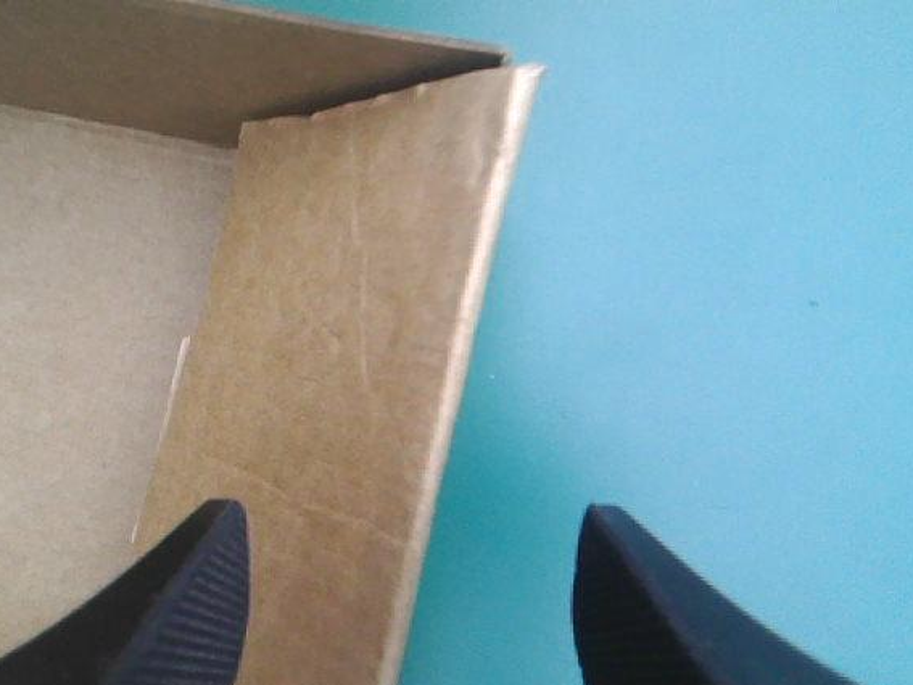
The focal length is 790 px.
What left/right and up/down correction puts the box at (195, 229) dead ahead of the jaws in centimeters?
left by 6.8 centimetres / up by 1.9 centimetres
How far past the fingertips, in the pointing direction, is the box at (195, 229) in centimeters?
about 14.9 centimetres
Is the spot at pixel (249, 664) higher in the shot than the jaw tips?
no
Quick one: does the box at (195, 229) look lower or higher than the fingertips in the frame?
higher
